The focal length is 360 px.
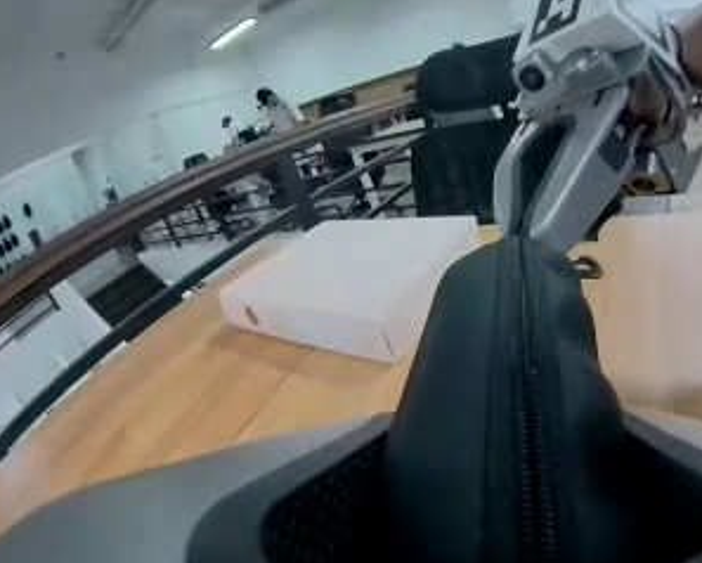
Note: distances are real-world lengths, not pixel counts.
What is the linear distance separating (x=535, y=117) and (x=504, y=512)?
0.22 m

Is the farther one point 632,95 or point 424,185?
point 424,185

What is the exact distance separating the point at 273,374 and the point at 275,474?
370mm

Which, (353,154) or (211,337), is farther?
(353,154)

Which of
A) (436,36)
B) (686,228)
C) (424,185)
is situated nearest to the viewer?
(686,228)

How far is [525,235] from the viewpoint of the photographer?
14.7 cm

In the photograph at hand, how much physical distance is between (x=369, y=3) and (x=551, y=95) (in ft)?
16.95

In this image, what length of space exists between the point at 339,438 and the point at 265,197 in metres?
3.83

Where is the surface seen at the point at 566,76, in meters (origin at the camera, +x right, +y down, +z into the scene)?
(0.114, -0.119, 0.158)

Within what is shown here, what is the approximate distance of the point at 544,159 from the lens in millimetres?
182

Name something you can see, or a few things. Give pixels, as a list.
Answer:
- glasses case (511, 441)

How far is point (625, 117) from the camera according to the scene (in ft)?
0.45

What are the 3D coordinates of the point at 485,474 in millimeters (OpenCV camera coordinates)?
(28, 46, 76)

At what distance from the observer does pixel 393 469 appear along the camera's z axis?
3.76 inches

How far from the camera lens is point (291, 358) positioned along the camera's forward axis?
1.495 ft

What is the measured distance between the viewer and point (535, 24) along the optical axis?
0.18 meters

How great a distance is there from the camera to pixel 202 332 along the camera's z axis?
2.044ft

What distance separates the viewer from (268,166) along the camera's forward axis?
42.43 inches
